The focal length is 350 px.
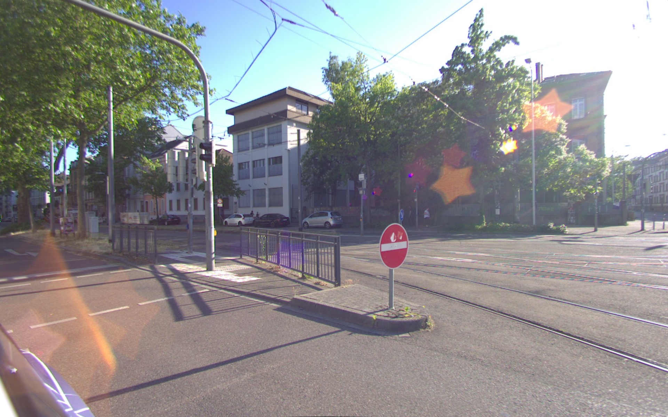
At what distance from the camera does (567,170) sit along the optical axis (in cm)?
2594

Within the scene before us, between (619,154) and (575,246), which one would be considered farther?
(619,154)

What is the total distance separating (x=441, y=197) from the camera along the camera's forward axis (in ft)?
95.0

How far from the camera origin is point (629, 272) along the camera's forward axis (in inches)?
306

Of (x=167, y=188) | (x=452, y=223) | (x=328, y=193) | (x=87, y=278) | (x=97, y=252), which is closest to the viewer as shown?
(x=87, y=278)

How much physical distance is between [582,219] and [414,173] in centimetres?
1455

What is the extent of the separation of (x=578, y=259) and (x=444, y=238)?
763 cm

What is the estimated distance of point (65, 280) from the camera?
7.84m

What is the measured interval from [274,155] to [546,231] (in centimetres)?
3037

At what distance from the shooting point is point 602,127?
3331 centimetres

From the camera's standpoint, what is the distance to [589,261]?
9.63 metres

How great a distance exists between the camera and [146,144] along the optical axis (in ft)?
121

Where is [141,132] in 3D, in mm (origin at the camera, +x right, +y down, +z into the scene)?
(-20430, -7883, 37831)

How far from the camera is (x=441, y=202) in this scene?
96.0ft

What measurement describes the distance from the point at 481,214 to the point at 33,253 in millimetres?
23878

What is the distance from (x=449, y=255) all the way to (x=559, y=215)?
21.6 m

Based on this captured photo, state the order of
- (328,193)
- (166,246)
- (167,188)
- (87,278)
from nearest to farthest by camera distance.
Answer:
(87,278) < (166,246) < (328,193) < (167,188)

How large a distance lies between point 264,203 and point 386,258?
1363 inches

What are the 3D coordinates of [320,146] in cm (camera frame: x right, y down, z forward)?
(-69, -480, 2806)

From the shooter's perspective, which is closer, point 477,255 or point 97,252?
point 477,255

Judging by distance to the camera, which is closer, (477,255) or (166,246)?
(477,255)

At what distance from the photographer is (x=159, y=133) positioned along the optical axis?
133ft

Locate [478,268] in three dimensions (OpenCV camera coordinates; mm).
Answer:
(3767, 1497, 8733)
